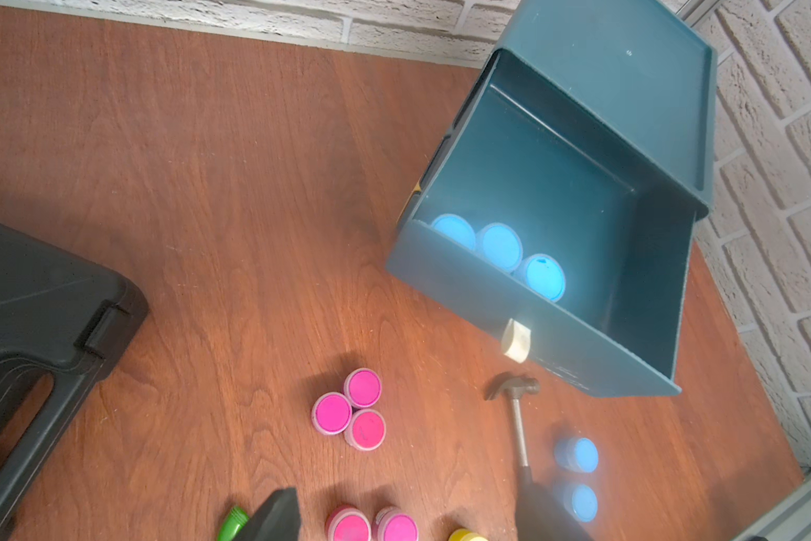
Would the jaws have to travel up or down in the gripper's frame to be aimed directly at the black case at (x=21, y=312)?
Move down.

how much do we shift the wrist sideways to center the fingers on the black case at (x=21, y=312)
Roughly 25.5 cm to the left.

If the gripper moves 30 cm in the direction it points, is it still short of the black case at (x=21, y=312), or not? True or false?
False

